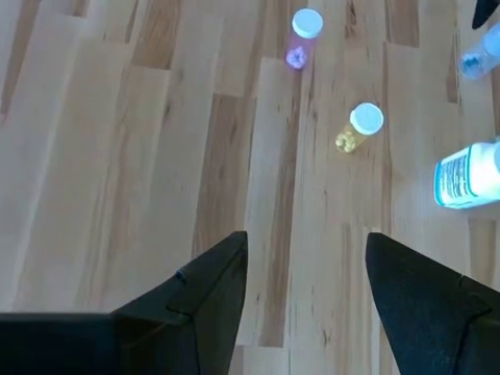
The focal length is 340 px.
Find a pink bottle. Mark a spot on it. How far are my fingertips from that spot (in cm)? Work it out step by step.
Where the fingertips would meet: pixel (313, 249), depth ≈ 11.0 cm
Pink bottle: pixel (306, 21), depth ≈ 29.7 cm
Forward = object depth - fingertip depth = 29.7 - 11.0 = 18.7 cm
Right of the fingertips ≈ 1.1 cm
Down from the fingertips ≈ -16.8 cm
Total distance = √(forward² + right² + down²) = √(18.7² + 1.1² + (-16.8)²) = 25.2 cm
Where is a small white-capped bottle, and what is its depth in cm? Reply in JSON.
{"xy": [484, 56], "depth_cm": 35.4}
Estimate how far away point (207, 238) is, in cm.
30.4
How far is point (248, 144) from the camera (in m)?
0.328
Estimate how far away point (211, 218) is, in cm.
30.8
